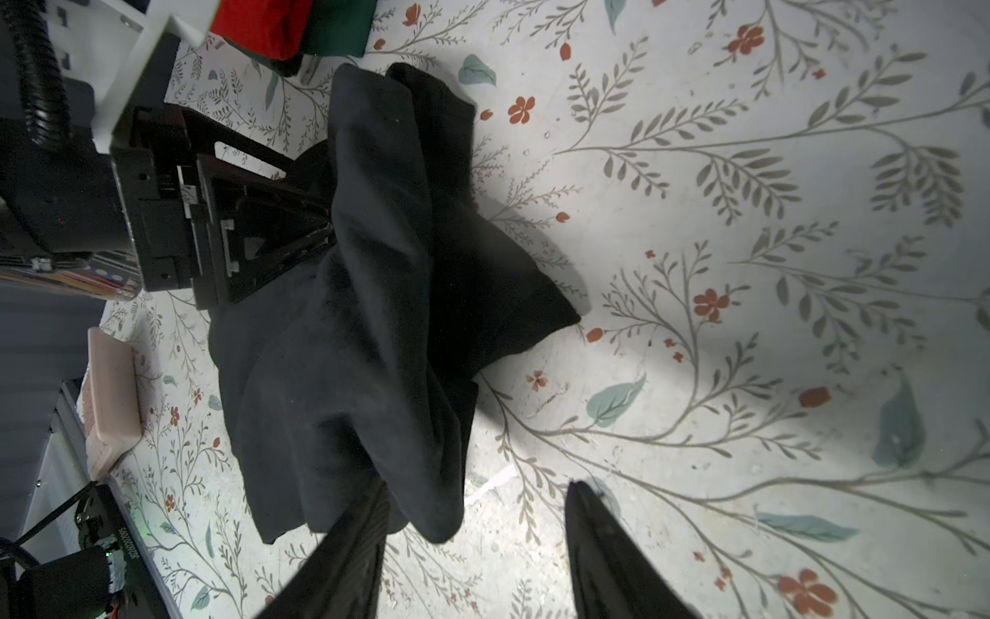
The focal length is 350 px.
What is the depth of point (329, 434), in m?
0.154
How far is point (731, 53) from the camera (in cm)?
16.0
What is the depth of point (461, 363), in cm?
19.3
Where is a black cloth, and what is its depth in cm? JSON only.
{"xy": [352, 351], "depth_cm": 14.5}
